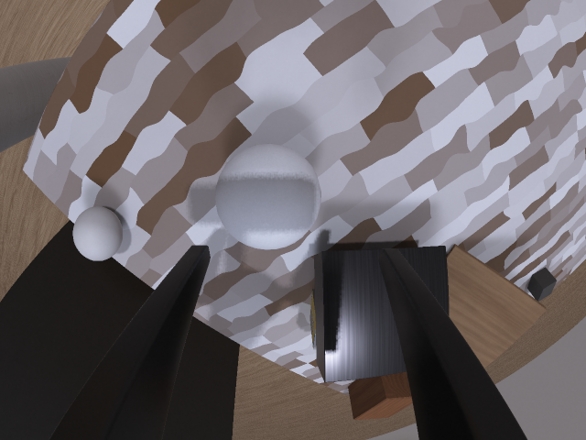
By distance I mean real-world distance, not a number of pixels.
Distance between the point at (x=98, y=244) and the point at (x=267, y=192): 126mm
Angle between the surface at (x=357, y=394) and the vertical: 0 degrees
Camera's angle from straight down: 32 degrees
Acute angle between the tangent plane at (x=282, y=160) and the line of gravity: 24 degrees
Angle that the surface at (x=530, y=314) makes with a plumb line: 56 degrees
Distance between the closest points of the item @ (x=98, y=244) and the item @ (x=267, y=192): 84mm
